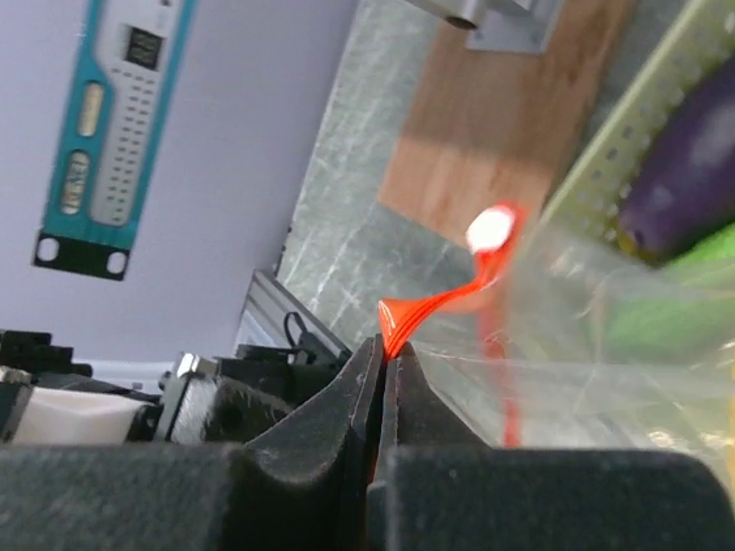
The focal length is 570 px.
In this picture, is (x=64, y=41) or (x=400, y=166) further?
(x=64, y=41)

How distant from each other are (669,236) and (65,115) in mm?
316

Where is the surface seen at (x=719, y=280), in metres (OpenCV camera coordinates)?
(0.188, 0.002, 0.288)

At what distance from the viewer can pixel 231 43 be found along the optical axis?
74.7 centimetres

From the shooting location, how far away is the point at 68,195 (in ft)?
0.932

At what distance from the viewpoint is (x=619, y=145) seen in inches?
12.71

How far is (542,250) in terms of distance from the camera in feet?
1.129

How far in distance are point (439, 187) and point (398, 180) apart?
7.1 cm

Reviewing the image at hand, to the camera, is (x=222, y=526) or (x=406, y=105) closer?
(x=222, y=526)

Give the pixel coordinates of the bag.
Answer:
[629, 372]

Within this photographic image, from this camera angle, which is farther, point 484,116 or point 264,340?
point 264,340

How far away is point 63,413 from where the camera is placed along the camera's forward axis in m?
0.222

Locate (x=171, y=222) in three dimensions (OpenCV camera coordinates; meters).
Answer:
(-0.265, -0.072, 0.793)

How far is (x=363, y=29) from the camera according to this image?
2.393 feet

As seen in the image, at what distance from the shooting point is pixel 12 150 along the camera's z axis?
67.6cm

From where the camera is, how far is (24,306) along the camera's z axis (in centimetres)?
74.0

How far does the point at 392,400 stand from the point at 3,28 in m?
0.723

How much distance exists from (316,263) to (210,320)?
0.234 m
